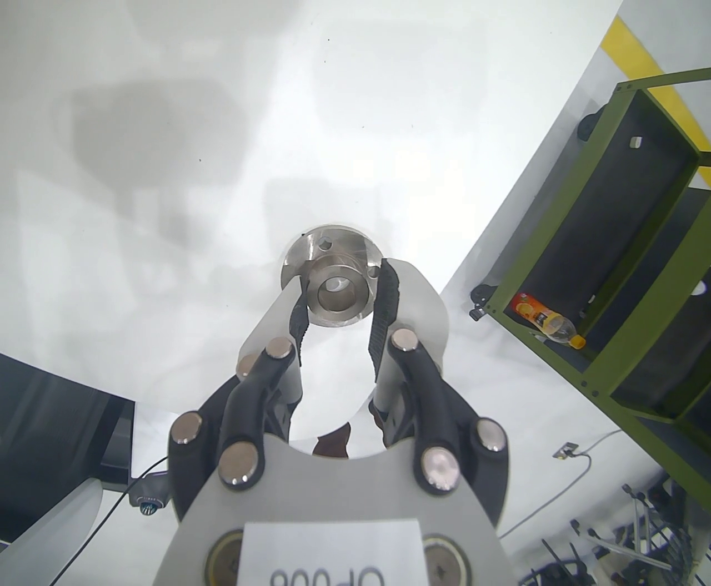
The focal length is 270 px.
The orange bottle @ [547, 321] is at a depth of 65.8 cm.
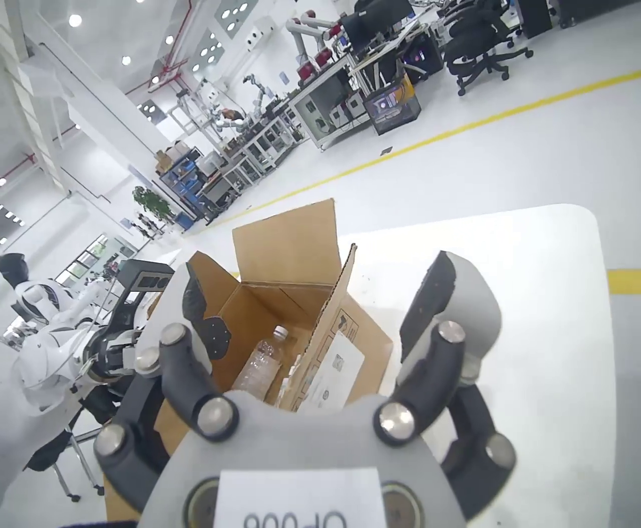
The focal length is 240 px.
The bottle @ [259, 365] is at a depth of 48.2 cm.
